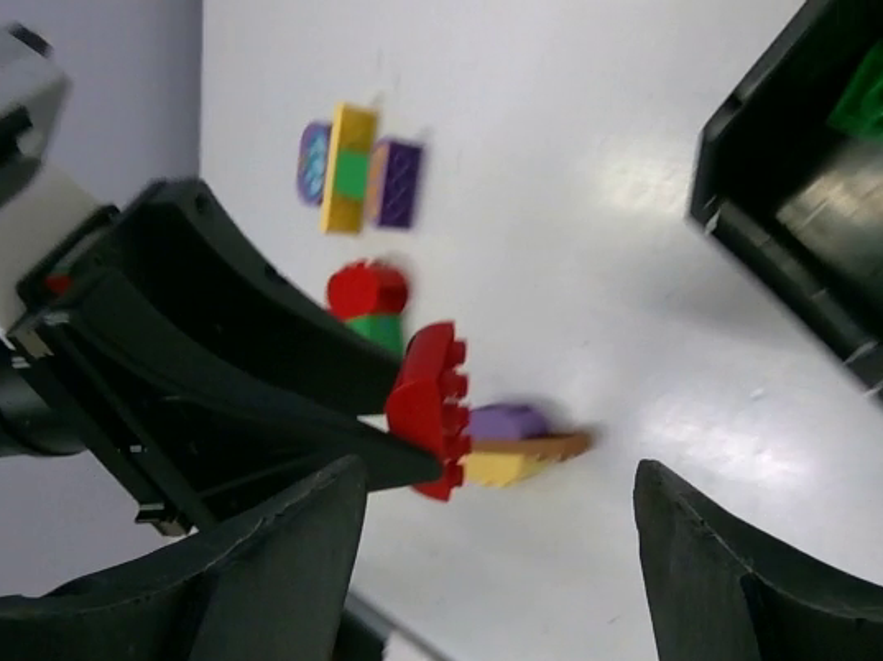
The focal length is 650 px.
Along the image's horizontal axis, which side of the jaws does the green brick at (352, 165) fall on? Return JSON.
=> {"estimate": "left"}
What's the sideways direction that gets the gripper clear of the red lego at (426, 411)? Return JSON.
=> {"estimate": "right"}
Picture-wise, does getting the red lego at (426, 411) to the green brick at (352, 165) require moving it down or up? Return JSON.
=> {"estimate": "up"}
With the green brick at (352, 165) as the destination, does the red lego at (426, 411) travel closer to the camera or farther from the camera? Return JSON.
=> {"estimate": "farther"}
